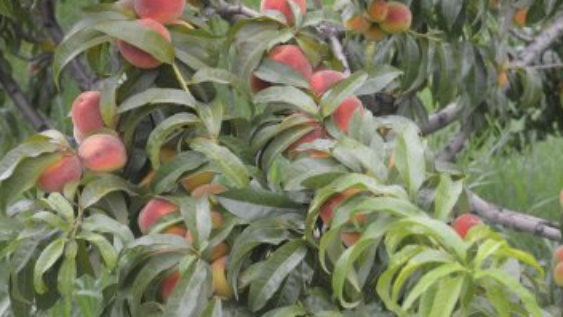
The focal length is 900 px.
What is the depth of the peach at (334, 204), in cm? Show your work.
Endpoints: (320, 220), (362, 215)
Physical size ≈ 3.1 cm
Size in pixels = √((362 - 320)² + (220 - 215)²) = 42 px
Depth = focal length · physical size / size in pixels = 900 · 3.1 / 42 = 66.4 cm
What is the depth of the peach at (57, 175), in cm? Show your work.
Endpoints: (39, 188), (80, 160)
Physical size ≈ 4.0 cm
Size in pixels = √((80 - 39)² + (188 - 160)²) = 50 px
Depth = focal length · physical size / size in pixels = 900 · 4.0 / 50 = 72.0 cm
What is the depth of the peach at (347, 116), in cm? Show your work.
Endpoints: (358, 98), (336, 127)
Physical size ≈ 3.2 cm
Size in pixels = √((358 - 336)² + (127 - 98)²) = 36 px
Depth = focal length · physical size / size in pixels = 900 · 3.2 / 36 = 80.0 cm
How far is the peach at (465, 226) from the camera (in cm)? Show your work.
Endpoints: (456, 232), (476, 215)
Physical size ≈ 2.8 cm
Size in pixels = √((476 - 456)² + (232 - 215)²) = 26 px
Depth = focal length · physical size / size in pixels = 900 · 2.8 / 26 = 96.9 cm
